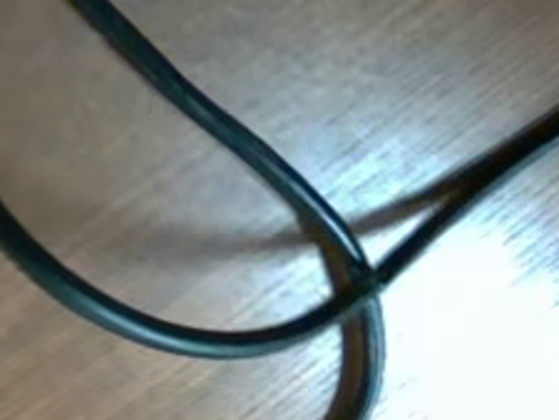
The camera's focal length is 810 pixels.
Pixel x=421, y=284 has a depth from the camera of 0.209 m.
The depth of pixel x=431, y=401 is 0.221 m.
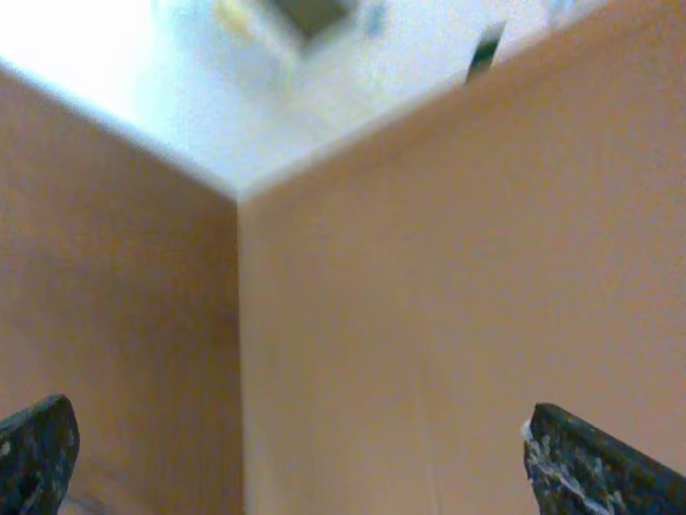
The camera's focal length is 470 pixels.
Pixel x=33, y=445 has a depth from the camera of 0.075 m.
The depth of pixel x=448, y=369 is 0.374 m.
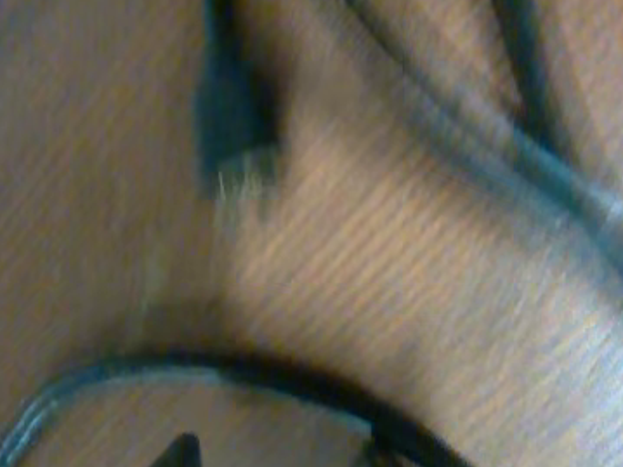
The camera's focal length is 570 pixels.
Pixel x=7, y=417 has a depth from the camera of 0.123 m.
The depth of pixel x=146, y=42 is 0.116 m.
